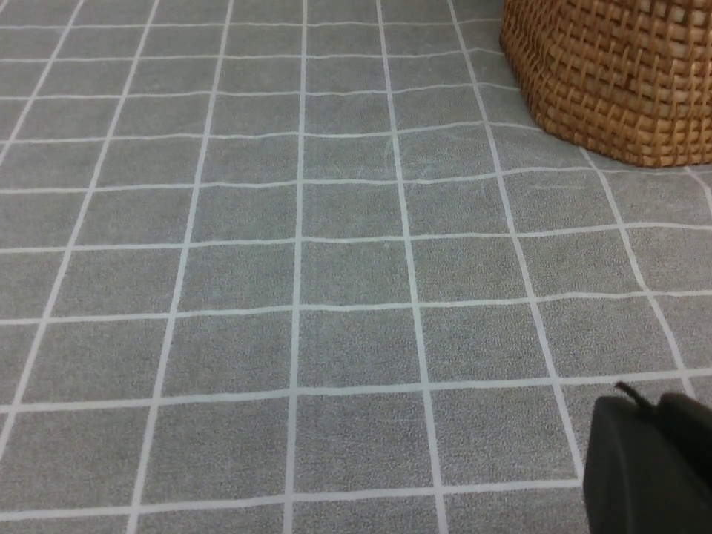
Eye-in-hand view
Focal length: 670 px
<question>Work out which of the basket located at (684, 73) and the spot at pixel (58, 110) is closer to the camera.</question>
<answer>The nearer one is the basket located at (684, 73).</answer>
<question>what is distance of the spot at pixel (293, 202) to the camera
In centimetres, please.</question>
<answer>The depth is 30.7cm.</answer>
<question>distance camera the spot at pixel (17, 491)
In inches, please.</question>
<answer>The depth is 8.2in.</answer>
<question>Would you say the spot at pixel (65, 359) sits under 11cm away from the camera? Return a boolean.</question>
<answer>False</answer>
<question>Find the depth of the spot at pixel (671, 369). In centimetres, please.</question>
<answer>About 24.1cm.</answer>
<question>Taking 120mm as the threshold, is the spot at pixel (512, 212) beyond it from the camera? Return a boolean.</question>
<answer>True</answer>
